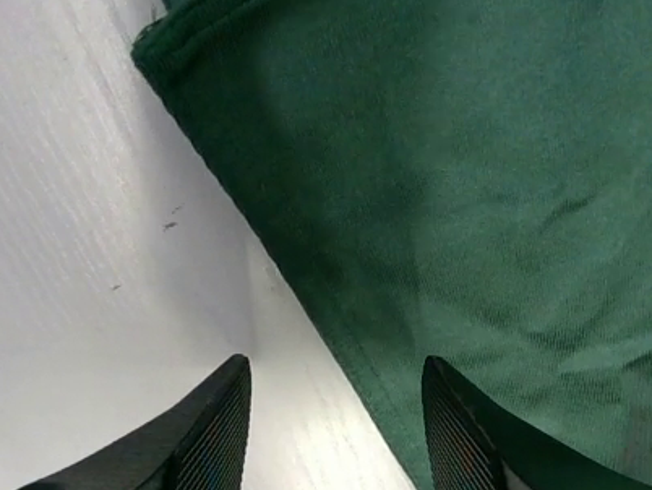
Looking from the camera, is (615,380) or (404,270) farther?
(615,380)

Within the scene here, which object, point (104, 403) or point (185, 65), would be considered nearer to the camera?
point (185, 65)

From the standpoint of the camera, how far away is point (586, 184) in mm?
133

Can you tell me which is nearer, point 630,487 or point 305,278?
point 630,487

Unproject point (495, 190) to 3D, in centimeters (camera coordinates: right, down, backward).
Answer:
(3.5, -1.1, -13.3)

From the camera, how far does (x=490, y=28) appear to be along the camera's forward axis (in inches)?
4.55

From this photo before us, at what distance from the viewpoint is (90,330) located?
0.147 m

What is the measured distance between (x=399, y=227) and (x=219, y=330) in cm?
4.9

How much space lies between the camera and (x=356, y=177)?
0.426 feet

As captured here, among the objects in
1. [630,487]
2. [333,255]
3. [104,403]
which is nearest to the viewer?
[630,487]

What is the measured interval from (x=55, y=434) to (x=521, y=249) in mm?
127

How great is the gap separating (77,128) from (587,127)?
98 millimetres

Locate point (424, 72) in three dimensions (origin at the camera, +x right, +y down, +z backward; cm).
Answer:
(1.8, -3.1, -11.9)

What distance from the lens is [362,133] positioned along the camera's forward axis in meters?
0.125

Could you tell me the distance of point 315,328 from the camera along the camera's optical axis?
15.1 centimetres

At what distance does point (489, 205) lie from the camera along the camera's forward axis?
135 mm

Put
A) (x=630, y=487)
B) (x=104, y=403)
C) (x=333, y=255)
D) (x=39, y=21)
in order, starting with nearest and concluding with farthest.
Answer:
1. (x=630, y=487)
2. (x=39, y=21)
3. (x=333, y=255)
4. (x=104, y=403)

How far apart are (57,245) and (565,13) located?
109 mm

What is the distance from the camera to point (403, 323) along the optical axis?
0.150 m

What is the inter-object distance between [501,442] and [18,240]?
10.3cm

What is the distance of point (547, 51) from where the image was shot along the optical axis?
118 millimetres

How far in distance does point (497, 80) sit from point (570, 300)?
0.059 metres

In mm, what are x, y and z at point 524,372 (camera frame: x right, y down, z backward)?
(52, 33, -162)
